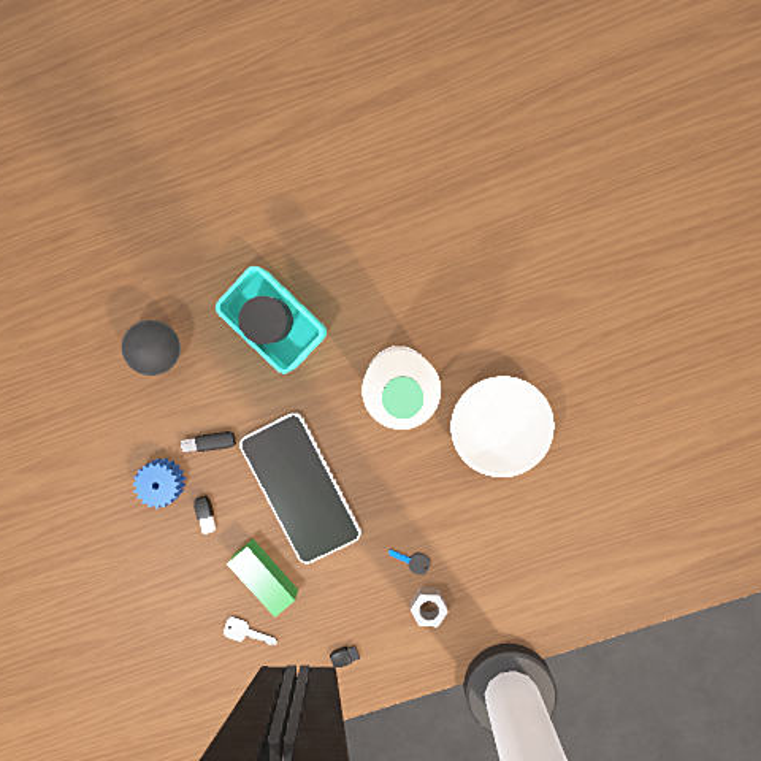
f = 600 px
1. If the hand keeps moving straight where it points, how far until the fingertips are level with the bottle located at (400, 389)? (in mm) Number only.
291
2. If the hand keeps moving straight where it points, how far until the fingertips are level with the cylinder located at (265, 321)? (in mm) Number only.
420
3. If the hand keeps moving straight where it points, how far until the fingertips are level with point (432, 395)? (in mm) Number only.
327
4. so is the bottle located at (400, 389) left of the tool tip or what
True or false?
false
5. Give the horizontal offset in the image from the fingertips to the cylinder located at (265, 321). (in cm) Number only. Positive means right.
-8.3
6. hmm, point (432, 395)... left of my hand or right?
right
